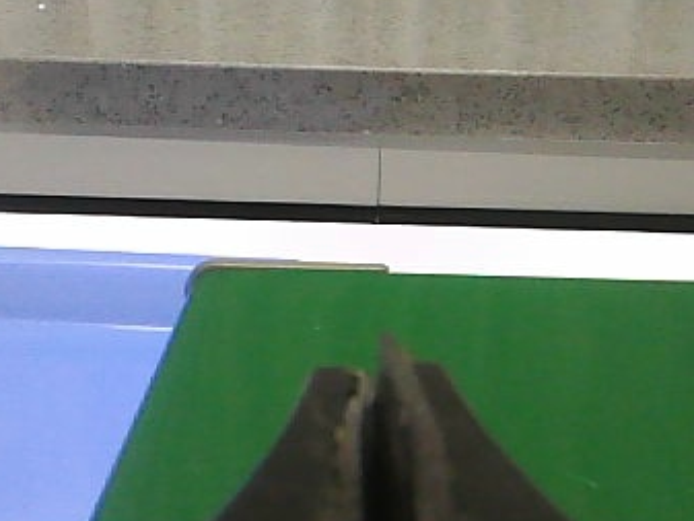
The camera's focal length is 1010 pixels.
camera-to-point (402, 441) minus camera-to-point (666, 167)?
-478 millimetres

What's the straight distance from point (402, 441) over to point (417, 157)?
496 millimetres

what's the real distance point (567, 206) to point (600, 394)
282 millimetres

